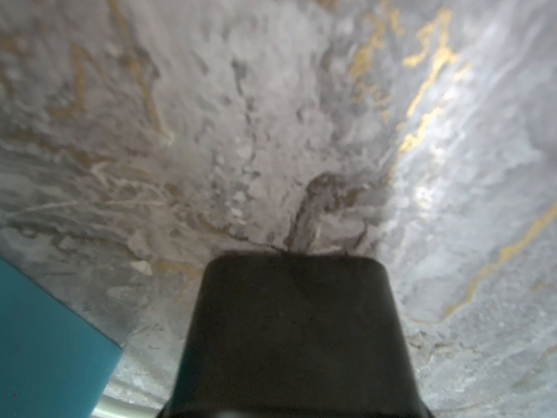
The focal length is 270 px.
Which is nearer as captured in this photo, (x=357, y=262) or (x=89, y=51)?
(x=89, y=51)

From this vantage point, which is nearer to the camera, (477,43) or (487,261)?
(477,43)

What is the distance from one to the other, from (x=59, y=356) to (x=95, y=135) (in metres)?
0.075

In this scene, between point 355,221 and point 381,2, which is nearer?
point 381,2

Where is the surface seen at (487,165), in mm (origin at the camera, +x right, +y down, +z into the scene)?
(40, -8, 48)

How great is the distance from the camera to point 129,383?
136mm

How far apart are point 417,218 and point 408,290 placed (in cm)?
2.5

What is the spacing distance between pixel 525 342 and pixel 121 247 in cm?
12.6

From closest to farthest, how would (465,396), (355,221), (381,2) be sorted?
(381,2) < (355,221) < (465,396)

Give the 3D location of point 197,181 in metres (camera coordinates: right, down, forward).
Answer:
(-0.017, -0.005, 0.058)

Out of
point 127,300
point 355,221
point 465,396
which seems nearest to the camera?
point 355,221

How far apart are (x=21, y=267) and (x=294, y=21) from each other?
0.099 meters

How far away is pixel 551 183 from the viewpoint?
4.9 cm

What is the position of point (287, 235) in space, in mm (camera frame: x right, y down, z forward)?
(2, 6, 65)

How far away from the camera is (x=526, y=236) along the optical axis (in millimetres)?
57

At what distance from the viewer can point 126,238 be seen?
7.2 cm

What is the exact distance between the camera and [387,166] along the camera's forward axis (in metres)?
0.051

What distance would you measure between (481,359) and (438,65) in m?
0.099

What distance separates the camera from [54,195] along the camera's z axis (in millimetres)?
65

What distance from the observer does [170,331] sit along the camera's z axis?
10.0cm

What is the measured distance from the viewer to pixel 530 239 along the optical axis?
0.187ft

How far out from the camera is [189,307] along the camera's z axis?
89 mm

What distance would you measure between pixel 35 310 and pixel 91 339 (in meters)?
0.022
